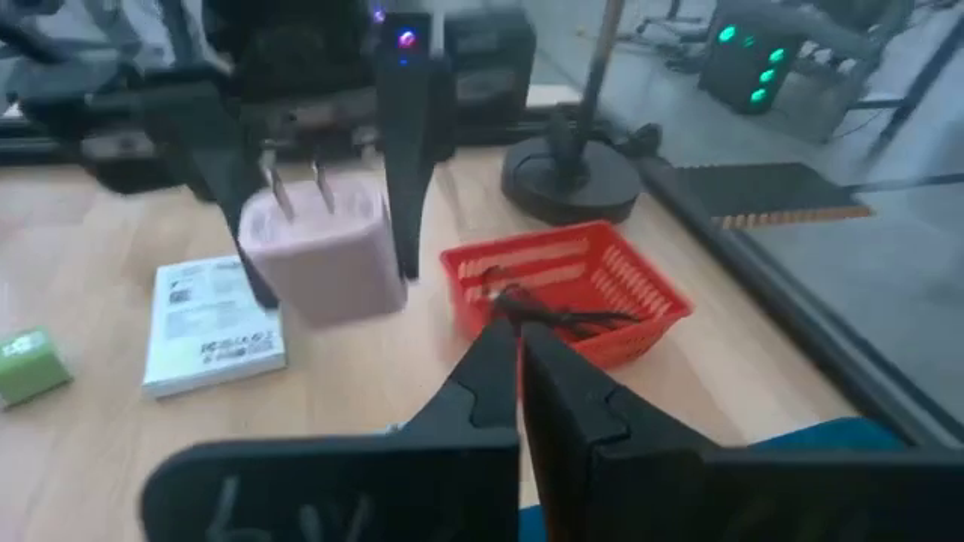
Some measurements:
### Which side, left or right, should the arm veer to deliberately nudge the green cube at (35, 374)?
left

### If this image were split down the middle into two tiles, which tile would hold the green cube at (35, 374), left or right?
left

